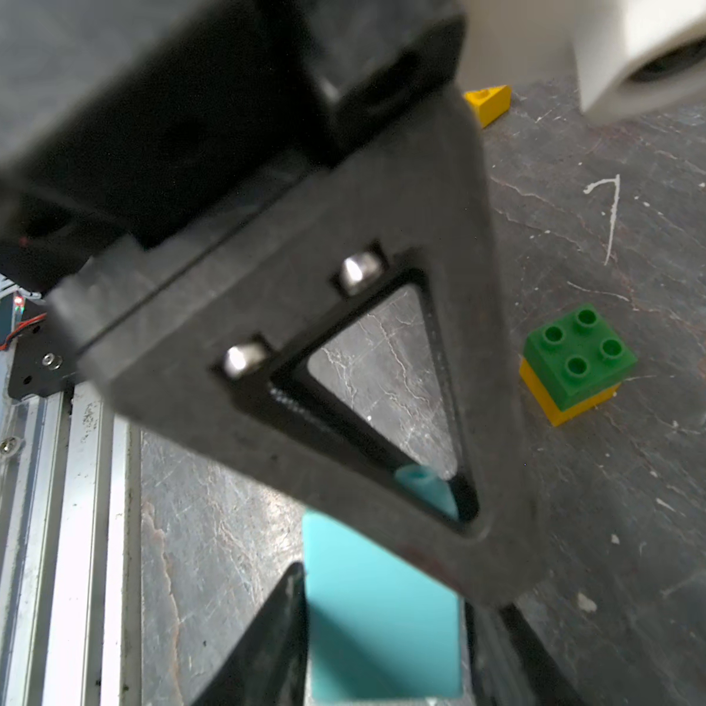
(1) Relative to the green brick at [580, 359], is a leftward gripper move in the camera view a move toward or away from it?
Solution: away from
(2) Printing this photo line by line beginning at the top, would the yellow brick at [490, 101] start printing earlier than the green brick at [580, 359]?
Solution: yes
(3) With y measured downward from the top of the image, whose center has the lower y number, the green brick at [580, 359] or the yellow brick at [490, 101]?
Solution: the yellow brick
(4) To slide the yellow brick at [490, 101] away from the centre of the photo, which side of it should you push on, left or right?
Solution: left
